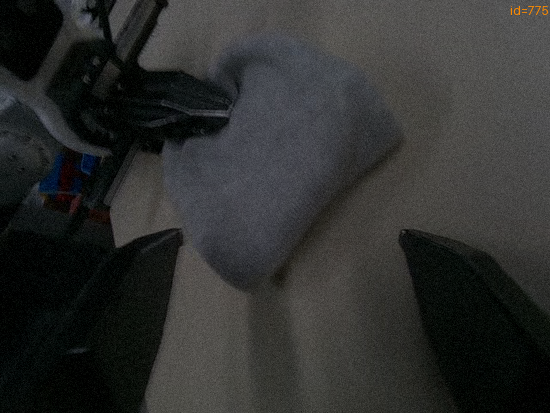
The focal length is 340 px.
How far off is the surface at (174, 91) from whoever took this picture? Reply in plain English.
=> Judging by eye, the surface at (174, 91) is 16.2 centimetres from the camera.
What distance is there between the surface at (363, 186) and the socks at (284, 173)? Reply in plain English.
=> The straight-line distance between the surface at (363, 186) and the socks at (284, 173) is 2.9 centimetres.
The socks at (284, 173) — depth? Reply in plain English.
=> The socks at (284, 173) appear at a camera distance of 11.3 centimetres.
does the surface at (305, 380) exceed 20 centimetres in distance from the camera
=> No.
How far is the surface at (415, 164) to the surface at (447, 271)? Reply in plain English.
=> The distance of the surface at (415, 164) from the surface at (447, 271) is about 4.3 centimetres.
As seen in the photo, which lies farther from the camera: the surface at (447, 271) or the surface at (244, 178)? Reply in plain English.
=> Between the surface at (447, 271) and the surface at (244, 178), the one lying at greater depth is the surface at (244, 178).
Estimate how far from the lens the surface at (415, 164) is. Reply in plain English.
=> The distance from the camera to the surface at (415, 164) is 10.8 centimetres.
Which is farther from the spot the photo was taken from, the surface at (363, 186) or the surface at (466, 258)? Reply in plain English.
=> Between the surface at (466, 258) and the surface at (363, 186), the one that lies farther from the camera is the surface at (363, 186).
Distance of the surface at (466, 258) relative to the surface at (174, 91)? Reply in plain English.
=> The surface at (466, 258) lies at a distance from the surface at (174, 91) of about 14.4 centimetres.
